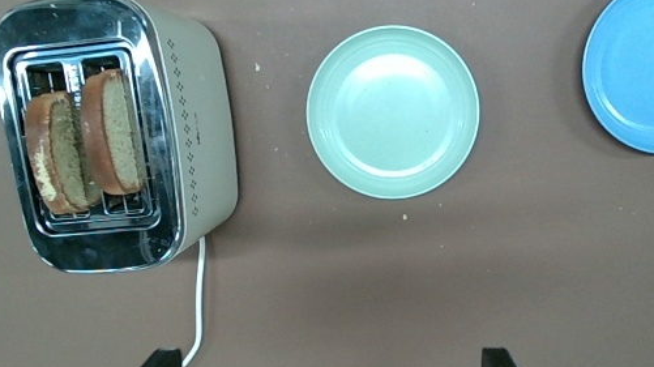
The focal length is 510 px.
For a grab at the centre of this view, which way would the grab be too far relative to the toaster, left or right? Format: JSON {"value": "right"}
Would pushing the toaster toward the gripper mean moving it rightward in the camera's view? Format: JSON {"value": "yes"}
